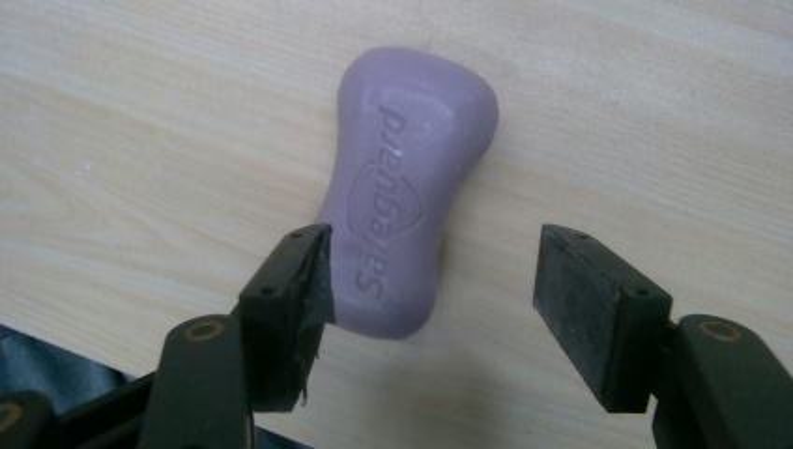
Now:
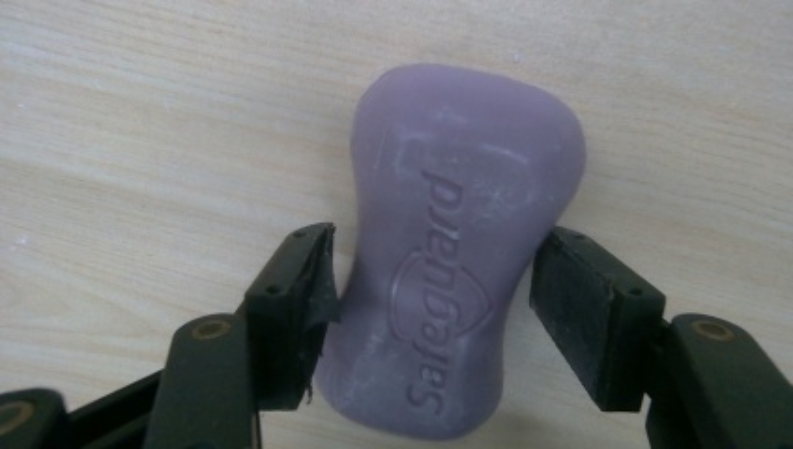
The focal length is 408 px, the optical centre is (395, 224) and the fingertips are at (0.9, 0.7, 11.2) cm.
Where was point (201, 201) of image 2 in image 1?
[225, 144]
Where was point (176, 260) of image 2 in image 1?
[199, 191]
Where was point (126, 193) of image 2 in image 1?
[172, 135]
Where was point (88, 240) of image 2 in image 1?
[136, 170]
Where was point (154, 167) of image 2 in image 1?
[197, 117]
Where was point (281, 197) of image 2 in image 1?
[287, 146]
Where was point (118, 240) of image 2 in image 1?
[158, 171]
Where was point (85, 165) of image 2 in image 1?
[147, 112]
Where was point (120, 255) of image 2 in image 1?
[157, 184]
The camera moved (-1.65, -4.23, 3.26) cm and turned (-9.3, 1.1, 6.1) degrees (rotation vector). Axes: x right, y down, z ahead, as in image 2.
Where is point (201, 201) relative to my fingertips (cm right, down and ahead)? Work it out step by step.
In image 1: (225, 144)
Lens distortion: small
With the camera's turn undone = (225, 144) rotated by (9.3, -1.1, -6.1) degrees = (197, 92)
Shift in y = 92 - 201 = -109 px
Pixels from centre = 92 - 224 = -132 px
Depth = (focal length * move down - pixels from centre * move ahead) / shift = (408 * (-4.23) - (-132) * 3.26) / (-109) = (-1725.84 - (-430.32)) / (-109) = -1295.52 / (-109) = 11.9 cm
Right of the camera = (x - centre x) * depth / focal length = (201 - 395) * 11.9 / 408 = -5.7 cm
Down from the camera = (y - centre y) * depth / focal length = (201 - 224) * 11.9 / 408 = -0.7 cm
From the fingertips = (right, down, depth) - fingertips = (-5.7, -0.7, 11.9) - (0.9, 0.7, 11.2) = (-6.6, -1.4, 0.7) cm
Would closing now pinch that exact spot? no
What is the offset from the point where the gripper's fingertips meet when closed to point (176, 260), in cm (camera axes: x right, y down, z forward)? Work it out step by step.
In image 1: (199, 191)
Lens distortion: small
With the camera's turn undone = (199, 191) rotated by (9.3, -1.1, -6.1) degrees = (179, 145)
Shift in y = 145 - 260 = -115 px
Pixels from centre = 145 - 224 = -79 px
Depth = (focal length * move down - pixels from centre * move ahead) / shift = (408 * (-4.23) - (-79) * 3.26) / (-115) = (-1725.84 - (-257.54)) / (-115) = -1468.3 / (-115) = 12.8 cm
Right of the camera = (x - centre x) * depth / focal length = (176 - 395) * 12.8 / 408 = -6.9 cm
Down from the camera = (y - centre y) * depth / focal length = (260 - 224) * 12.8 / 408 = 1.1 cm
From the fingertips = (right, down, depth) - fingertips = (-6.9, 1.1, 12.8) - (0.9, 0.7, 11.2) = (-7.8, 0.4, 1.6) cm
Would closing now pinch that exact spot? no
